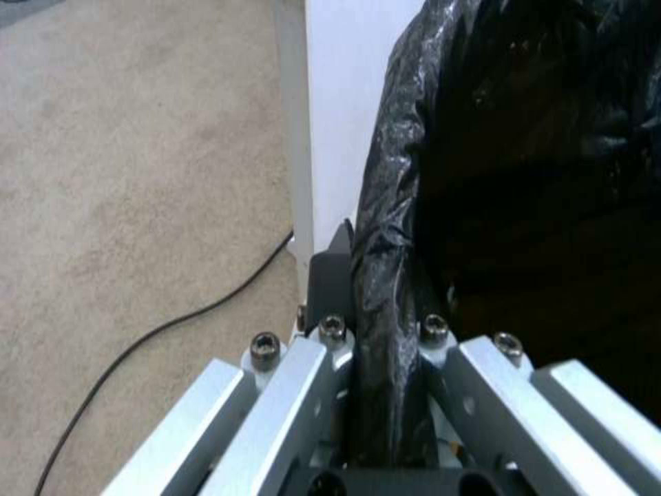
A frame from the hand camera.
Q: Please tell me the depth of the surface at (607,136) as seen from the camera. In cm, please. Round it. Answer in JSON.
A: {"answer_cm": 18}
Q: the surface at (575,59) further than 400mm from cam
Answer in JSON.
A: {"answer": false}
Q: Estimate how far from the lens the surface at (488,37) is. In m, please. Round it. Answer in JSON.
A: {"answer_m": 0.15}
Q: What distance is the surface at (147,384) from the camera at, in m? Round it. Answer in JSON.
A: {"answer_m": 0.50}
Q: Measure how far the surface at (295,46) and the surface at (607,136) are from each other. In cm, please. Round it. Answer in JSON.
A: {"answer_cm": 18}
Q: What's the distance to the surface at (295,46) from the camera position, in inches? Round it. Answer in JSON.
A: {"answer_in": 8}
